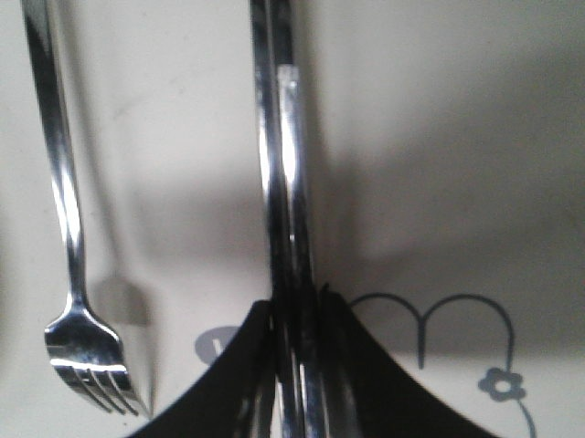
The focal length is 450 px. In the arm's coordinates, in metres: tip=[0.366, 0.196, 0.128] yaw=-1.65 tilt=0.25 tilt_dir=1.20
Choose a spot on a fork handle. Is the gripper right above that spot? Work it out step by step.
Fork handle: pixel (43, 54)
Spot straight below the gripper: (301, 331)
Gap right in the picture ≈ -0.060 m
Gap up in the picture ≈ 0.070 m
Picture right, in the arm's axes = (cos(yaw), sin(yaw)) = (cos(-1.65), sin(-1.65)) = (-0.079, -0.997)
Picture up, in the arm's axes = (-sin(yaw), cos(yaw)) = (0.997, -0.079)
Move = gap right × picture right + gap up × picture up = -0.060 × (-0.079, -0.997) + 0.070 × (0.997, -0.079) = (0.075, 0.054) m
Goal = tip + move = (0.366, 0.196) + (0.075, 0.054) = (0.441, 0.250) m
Length of the move = √(0.075² + 0.054²) = 0.092 m
Lined up (within 0.02 m)? 0.092 ≥ 0.02, so no
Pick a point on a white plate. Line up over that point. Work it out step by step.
White plate: pixel (445, 107)
Spot straight below the gripper: (301, 331)
Gap right in the picture ≈ 0.033 m
Gap up in the picture ≈ 0.056 m
Picture right, in the arm's axes = (cos(yaw), sin(yaw)) = (cos(-1.65), sin(-1.65)) = (-0.079, -0.997)
Picture up, in the arm's axes = (-sin(yaw), cos(yaw)) = (0.997, -0.079)
Move = gap right × picture right + gap up × picture up = 0.033 × (-0.079, -0.997) + 0.056 × (0.997, -0.079) = (0.053, -0.037) m
Goal = tip + move = (0.366, 0.196) + (0.053, -0.037) = (0.419, 0.159) m
Length of the move = √(0.053² + (-0.037)²) = 0.065 m
Lined up already (within 0.02 m)? 0.065 ≥ 0.02, so no
